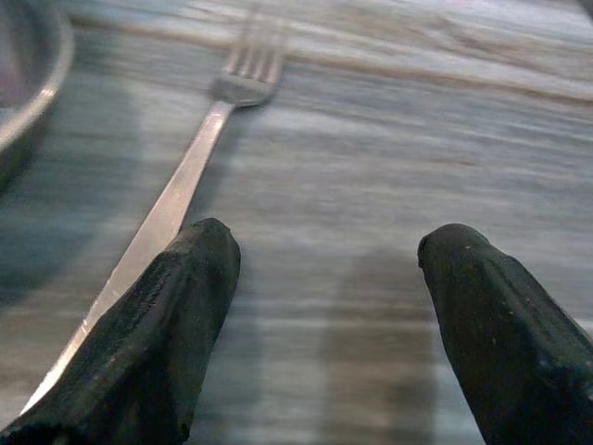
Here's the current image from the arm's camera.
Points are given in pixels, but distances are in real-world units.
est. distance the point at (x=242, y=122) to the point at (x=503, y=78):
128 mm.
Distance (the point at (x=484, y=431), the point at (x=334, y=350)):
36 mm.
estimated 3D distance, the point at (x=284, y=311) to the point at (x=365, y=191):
49 mm.
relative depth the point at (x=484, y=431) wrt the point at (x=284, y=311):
-28 mm.
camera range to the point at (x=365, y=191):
124 mm.
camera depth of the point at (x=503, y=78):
174 mm.
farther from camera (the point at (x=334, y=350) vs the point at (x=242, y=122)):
The point at (x=242, y=122).
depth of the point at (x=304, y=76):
147 mm.
